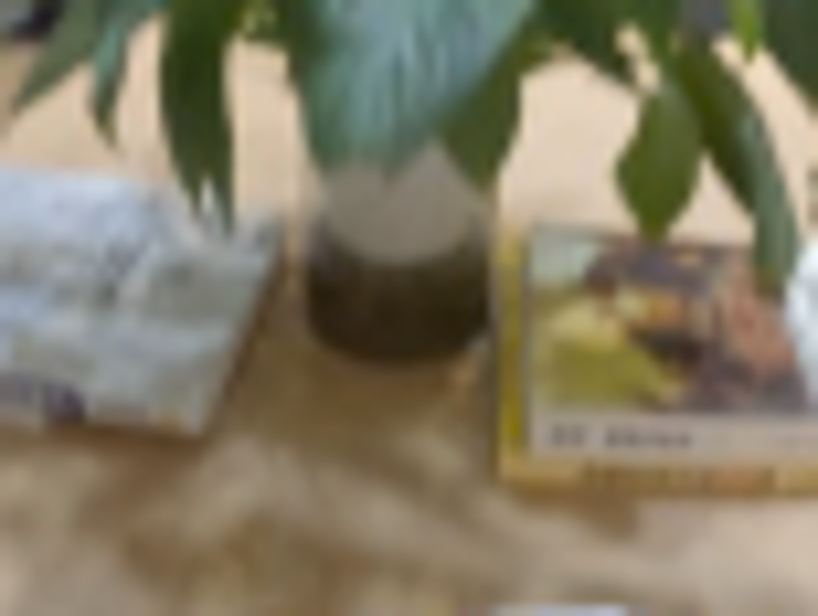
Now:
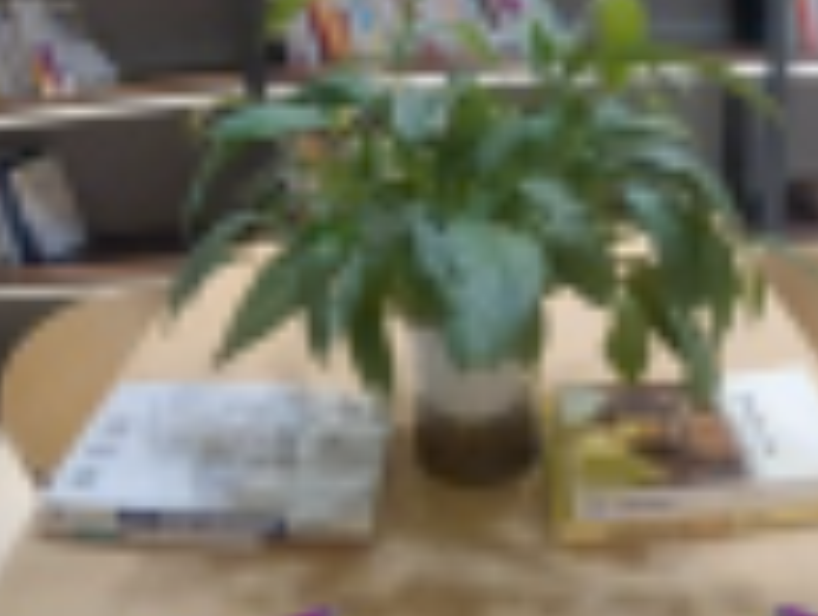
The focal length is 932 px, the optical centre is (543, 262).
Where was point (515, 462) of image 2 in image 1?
[449, 334]
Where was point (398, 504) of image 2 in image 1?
[261, 383]
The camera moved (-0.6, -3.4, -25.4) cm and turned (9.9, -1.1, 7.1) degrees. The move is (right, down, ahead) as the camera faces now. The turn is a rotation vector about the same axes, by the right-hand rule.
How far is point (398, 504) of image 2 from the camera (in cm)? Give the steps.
Match in image 1: (261, 383)
Lens distortion: too large to triangulate
Depth ≈ 66.4 cm
